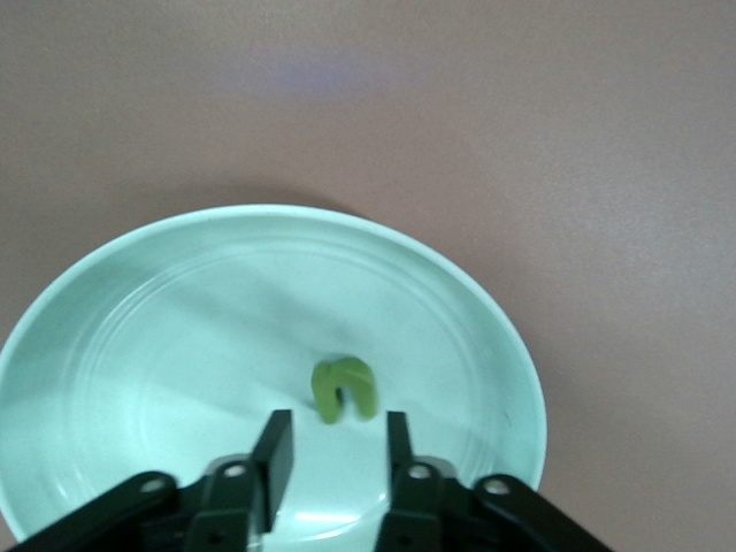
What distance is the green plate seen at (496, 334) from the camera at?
154 mm
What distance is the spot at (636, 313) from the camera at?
183 mm
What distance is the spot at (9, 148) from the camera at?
145 mm
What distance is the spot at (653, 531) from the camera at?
223 mm
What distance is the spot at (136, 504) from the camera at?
103 mm
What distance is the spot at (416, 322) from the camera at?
167 mm
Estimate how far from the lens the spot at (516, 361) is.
154 mm
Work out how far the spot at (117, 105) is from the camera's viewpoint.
143 mm
